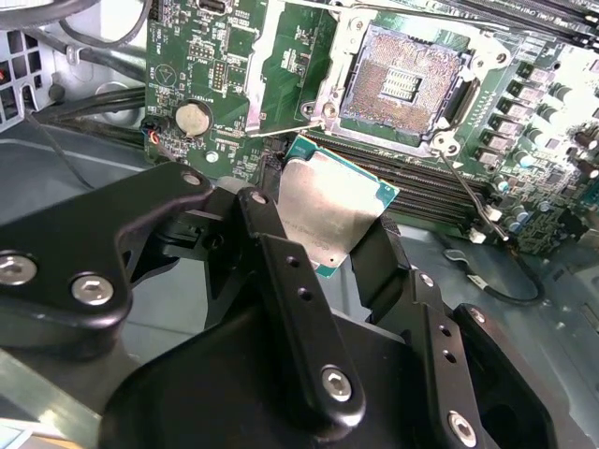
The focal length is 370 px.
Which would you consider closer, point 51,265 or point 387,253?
point 51,265

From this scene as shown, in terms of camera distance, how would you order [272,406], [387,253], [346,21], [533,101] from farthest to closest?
[533,101], [346,21], [387,253], [272,406]

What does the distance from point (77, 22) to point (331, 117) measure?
0.513ft

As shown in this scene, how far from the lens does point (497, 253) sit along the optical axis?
27.1 centimetres

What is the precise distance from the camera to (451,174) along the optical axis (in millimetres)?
242

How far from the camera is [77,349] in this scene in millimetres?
61

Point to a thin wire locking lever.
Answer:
(473,196)

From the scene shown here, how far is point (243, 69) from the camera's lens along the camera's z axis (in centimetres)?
21.0

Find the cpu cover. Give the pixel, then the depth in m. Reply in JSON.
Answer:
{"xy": [255, 84], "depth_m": 0.214}

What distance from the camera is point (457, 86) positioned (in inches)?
8.24

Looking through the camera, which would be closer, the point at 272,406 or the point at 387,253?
the point at 272,406

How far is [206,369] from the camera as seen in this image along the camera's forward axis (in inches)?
2.54

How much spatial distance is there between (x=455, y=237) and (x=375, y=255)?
15.9cm

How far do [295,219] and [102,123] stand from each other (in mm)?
173

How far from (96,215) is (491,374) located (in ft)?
0.344

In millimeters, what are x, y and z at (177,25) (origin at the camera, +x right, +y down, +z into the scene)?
(-65, -105, 197)

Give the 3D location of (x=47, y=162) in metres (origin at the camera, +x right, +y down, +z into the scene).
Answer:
(-0.153, -0.036, 0.223)

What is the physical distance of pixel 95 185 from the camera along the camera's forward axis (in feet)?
0.720

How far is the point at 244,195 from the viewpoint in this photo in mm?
117
